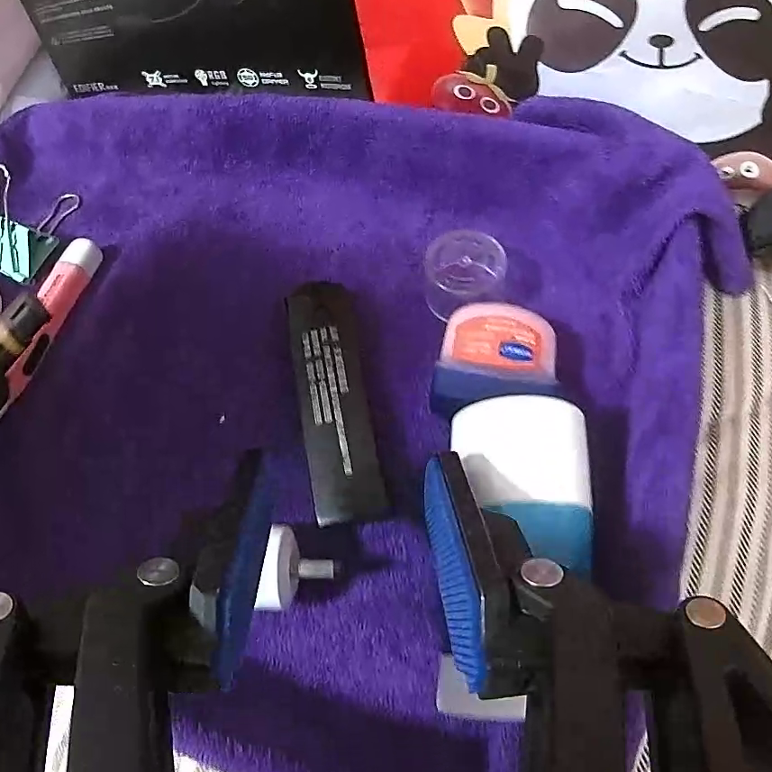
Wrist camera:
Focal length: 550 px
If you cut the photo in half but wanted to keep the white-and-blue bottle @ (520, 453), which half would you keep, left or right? right
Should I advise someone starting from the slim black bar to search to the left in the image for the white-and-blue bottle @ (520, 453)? no
